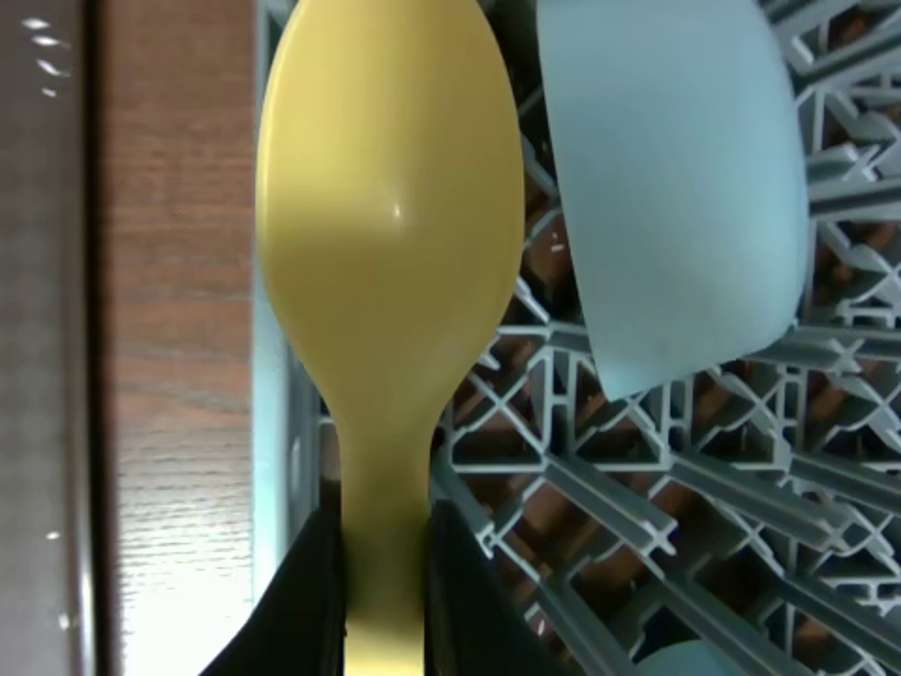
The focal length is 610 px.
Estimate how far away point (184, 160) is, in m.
0.24
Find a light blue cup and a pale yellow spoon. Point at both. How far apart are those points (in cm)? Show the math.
Light blue cup: pixel (669, 92), depth: about 13.4 cm
Pale yellow spoon: pixel (389, 147), depth: about 9.3 cm
Gap across the image: about 6.8 cm
Depth gap = 13.4 - 9.3 = 4.1 cm
Straight-line distance = sqrt(gap across the image^2 + depth gap^2) = sqrt(6.8^2 + 4.1^2) = 7.9 cm
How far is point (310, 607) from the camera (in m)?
0.06
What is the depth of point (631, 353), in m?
0.16
